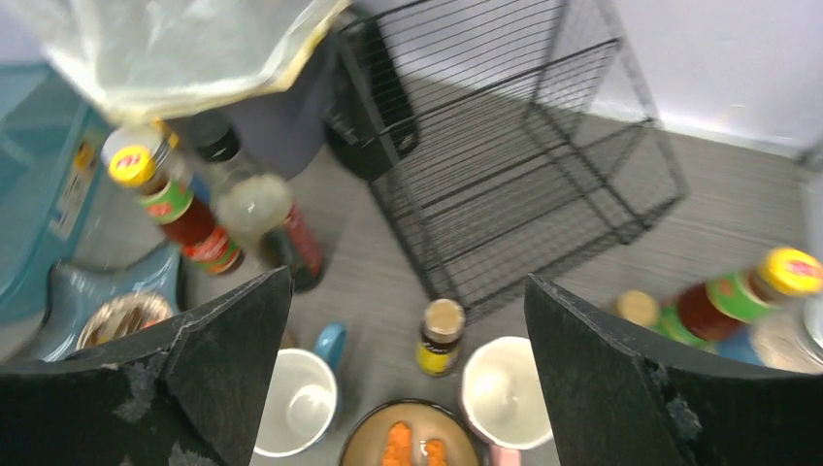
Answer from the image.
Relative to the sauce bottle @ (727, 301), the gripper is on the left.
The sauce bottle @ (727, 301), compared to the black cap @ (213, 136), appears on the right side in the image.
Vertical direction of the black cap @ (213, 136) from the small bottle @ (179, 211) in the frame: up
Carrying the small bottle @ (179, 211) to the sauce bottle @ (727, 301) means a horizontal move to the right in the frame.
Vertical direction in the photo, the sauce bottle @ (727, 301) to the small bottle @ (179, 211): up.
